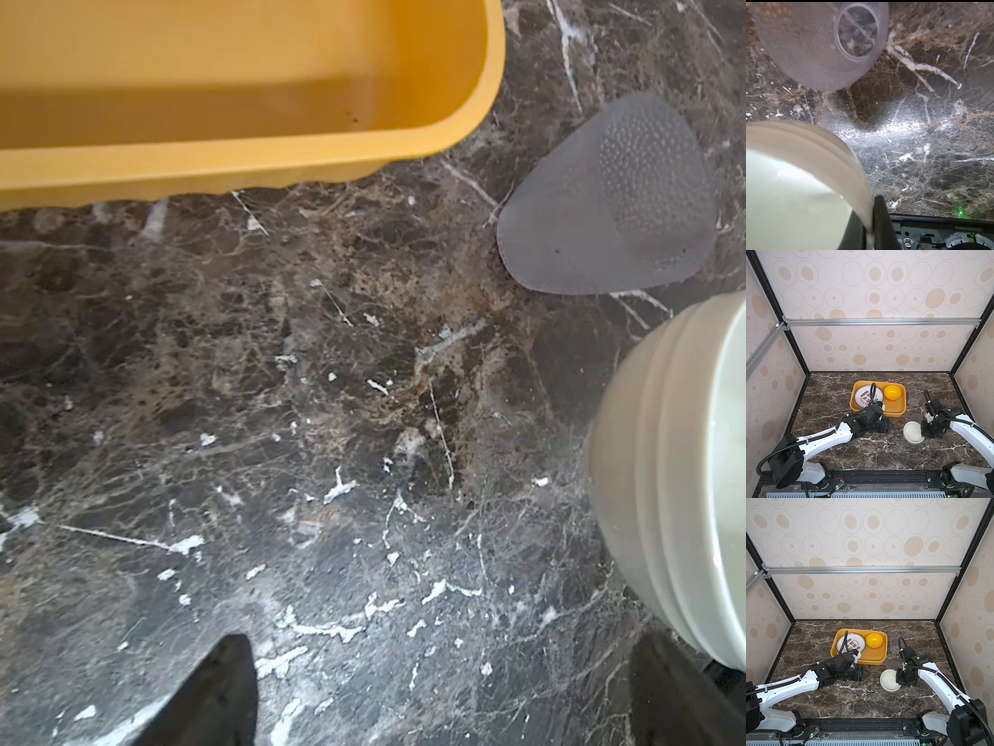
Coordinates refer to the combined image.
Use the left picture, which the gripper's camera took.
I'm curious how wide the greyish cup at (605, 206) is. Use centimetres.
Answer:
around 6.7 centimetres
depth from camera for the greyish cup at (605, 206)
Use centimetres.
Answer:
around 21.5 centimetres
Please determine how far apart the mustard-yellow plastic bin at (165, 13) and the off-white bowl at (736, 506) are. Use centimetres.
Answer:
around 28.1 centimetres
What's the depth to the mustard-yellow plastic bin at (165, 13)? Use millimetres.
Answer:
around 212 millimetres
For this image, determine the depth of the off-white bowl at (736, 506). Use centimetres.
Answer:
around 22.5 centimetres
